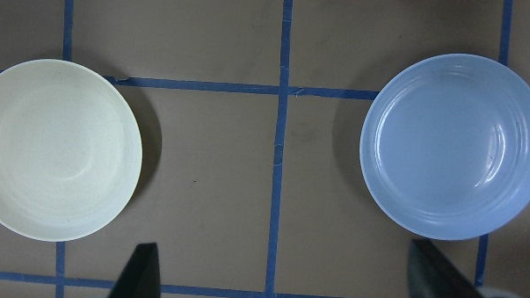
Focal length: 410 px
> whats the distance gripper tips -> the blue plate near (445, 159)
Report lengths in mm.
About 359 mm from the blue plate near (445, 159).
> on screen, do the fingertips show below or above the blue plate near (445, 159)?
The fingertips appear below the blue plate near (445, 159) in the photo.
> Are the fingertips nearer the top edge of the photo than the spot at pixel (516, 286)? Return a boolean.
True.
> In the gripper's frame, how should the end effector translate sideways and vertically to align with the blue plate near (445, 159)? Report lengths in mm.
Shift 204 mm to the right and 38 mm down.
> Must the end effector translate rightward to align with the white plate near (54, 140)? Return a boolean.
false
